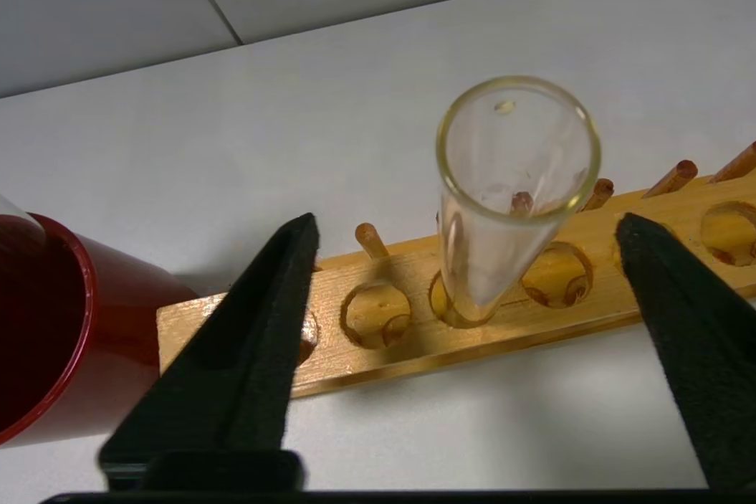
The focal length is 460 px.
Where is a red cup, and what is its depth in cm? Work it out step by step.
Position in the image: (72, 295)
Endpoints: (87, 239), (87, 434)
Size in pixels = 434 - 239 = 195 px
Actual size ≈ 7.4 cm
Depth = focal length · actual size / size in pixels = 460 · 7.4 / 195 = 17.5 cm
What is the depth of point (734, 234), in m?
0.155
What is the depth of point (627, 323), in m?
0.213
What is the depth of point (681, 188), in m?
0.168
